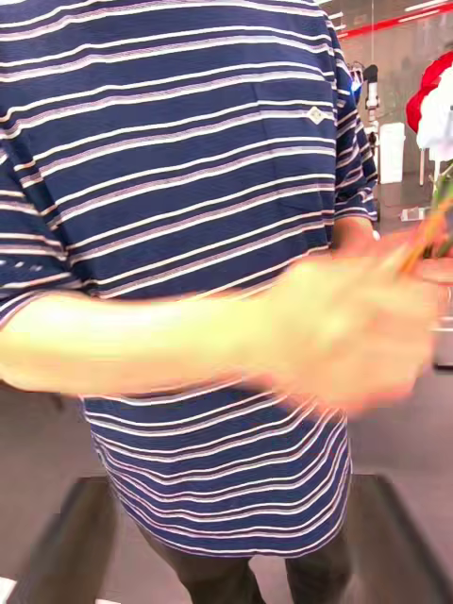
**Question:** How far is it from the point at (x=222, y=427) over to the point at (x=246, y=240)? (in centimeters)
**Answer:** Roughly 21.2 centimeters in a straight line.

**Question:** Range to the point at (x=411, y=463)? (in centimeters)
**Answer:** 138.5 centimeters, roughly.

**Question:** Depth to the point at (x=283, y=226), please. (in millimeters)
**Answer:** Around 350 millimeters.

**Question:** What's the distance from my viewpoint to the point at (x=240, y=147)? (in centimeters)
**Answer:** That's 32.6 centimeters.

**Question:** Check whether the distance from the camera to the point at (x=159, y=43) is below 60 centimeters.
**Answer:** Yes

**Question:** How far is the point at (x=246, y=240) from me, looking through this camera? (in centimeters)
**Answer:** I'd estimate 34.0 centimeters.

